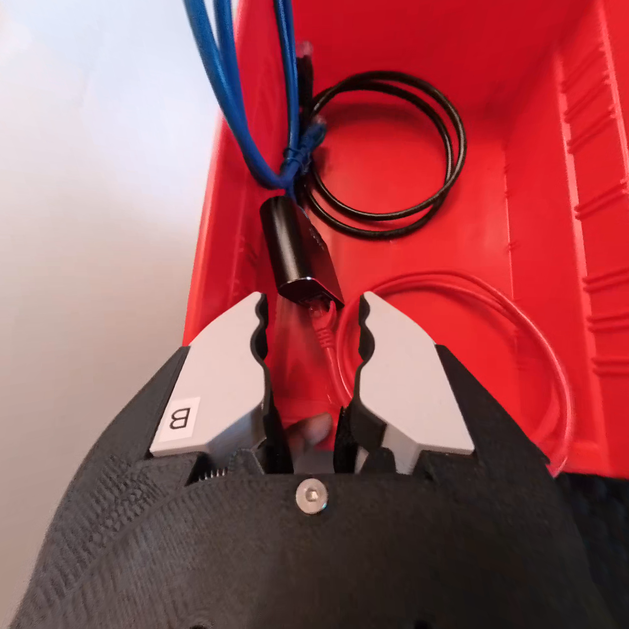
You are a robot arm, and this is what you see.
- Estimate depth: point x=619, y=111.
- Somewhere near 14.4 cm.
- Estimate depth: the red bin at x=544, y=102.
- Somewhere near 18.8 cm.
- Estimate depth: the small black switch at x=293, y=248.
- Somewhere near 13.8 cm.
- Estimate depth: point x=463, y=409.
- Somewhere near 7.0 cm.
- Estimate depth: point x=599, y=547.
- Somewhere near 16.0 cm.
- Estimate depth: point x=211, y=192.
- Somewhere near 11.4 cm.
